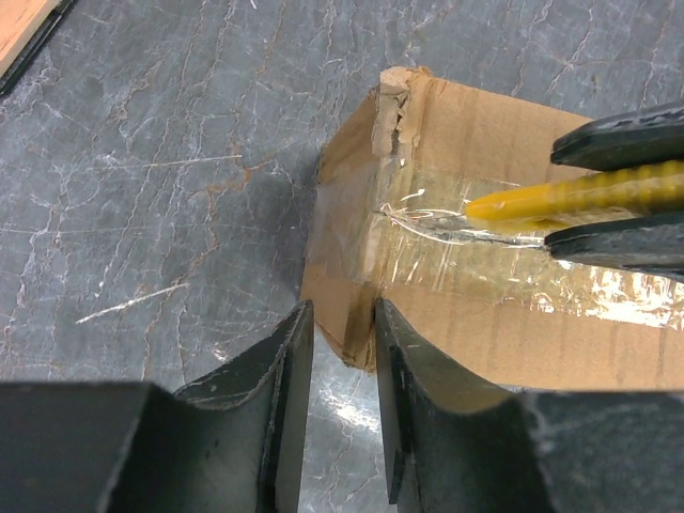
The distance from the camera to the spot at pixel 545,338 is 0.165 metres.
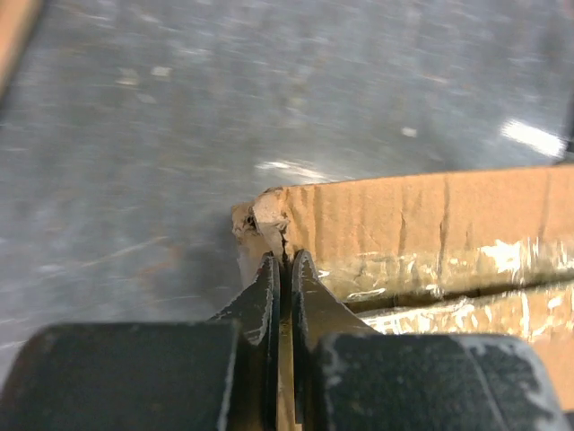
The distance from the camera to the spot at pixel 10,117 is 0.239 metres.
